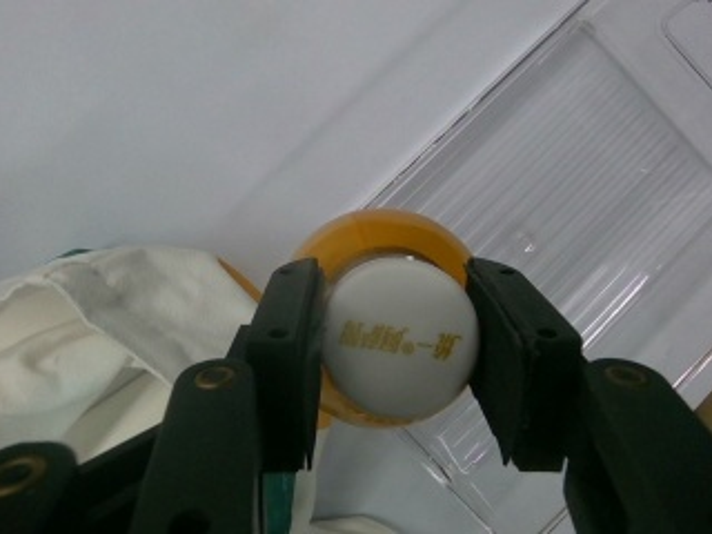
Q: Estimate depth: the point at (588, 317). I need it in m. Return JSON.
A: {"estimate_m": 0.293}
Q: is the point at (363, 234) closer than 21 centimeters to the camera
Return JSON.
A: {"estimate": true}
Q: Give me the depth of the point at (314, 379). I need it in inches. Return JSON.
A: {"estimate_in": 3.3}
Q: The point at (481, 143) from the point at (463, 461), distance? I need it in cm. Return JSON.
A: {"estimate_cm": 18.7}
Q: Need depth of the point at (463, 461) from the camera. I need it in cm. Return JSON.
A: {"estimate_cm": 28.3}
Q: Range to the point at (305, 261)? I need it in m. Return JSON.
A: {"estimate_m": 0.109}
